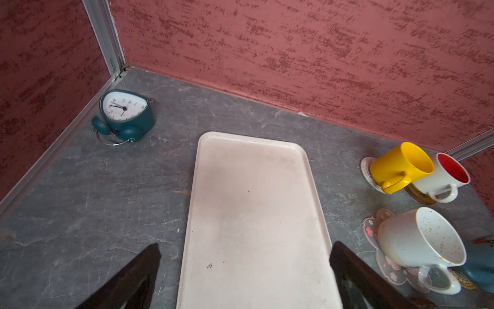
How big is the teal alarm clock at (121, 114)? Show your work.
Actual size ~ 10.4 cm
Opposite edges: (116, 89), (127, 142)
Size in pixels = sqrt((127 - 116)**2 + (142 - 89)**2) = 54 px
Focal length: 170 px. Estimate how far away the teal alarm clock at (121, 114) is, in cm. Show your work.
Depth = focal length * actual size / size in pixels = 170 * 10.4 / 54 = 32.7 cm
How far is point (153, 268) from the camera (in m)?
0.089
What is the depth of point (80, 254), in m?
0.248
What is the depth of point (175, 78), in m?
0.518
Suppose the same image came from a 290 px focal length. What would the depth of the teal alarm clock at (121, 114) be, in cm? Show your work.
Depth = focal length * actual size / size in pixels = 290 * 10.4 / 54 = 55.9 cm
